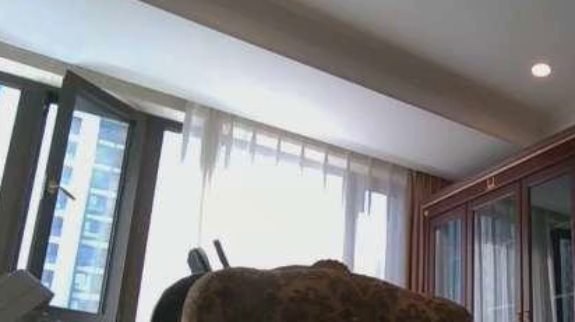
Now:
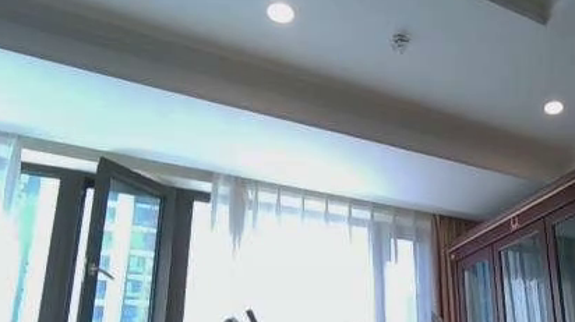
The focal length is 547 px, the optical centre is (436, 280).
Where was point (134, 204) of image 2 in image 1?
[101, 125]
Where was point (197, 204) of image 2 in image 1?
[168, 133]
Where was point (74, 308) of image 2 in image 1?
[31, 220]
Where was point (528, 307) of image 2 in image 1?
[495, 268]
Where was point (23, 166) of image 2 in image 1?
out of view
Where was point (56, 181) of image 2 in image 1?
[16, 92]
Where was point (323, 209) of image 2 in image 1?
[299, 153]
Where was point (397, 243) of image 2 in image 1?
[371, 195]
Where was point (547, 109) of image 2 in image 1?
[535, 71]
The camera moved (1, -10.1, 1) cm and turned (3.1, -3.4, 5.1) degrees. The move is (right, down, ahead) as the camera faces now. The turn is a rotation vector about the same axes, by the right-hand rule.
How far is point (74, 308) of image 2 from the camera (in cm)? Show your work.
In image 1: (31, 220)
Lens distortion: too large to triangulate
Depth ≈ 290.3 cm
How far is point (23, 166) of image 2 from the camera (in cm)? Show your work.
In image 1: out of view, so can't triangulate
Depth ≈ 299.9 cm
